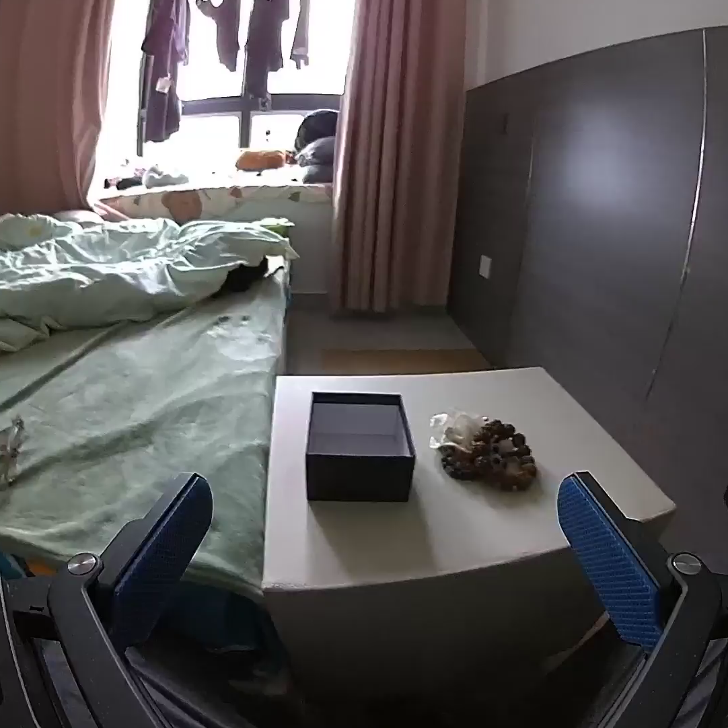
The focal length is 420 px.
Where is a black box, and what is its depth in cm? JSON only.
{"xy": [362, 455], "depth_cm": 38.8}
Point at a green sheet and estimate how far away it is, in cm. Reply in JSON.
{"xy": [126, 406], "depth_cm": 48.8}
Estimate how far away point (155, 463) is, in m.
0.41
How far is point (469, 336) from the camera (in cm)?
187.4
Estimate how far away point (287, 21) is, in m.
1.78
